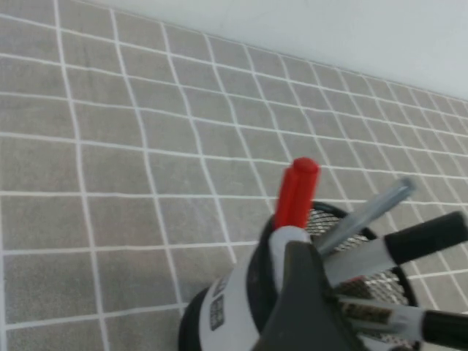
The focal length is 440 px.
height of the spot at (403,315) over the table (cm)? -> 11
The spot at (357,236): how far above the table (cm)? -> 10
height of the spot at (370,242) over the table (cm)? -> 11
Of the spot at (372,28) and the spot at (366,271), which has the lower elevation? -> spot at (372,28)
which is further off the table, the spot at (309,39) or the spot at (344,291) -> spot at (344,291)
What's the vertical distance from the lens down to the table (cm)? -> 25
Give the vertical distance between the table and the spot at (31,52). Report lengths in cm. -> 0
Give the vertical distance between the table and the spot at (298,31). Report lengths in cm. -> 4
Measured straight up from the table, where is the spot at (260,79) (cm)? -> 0
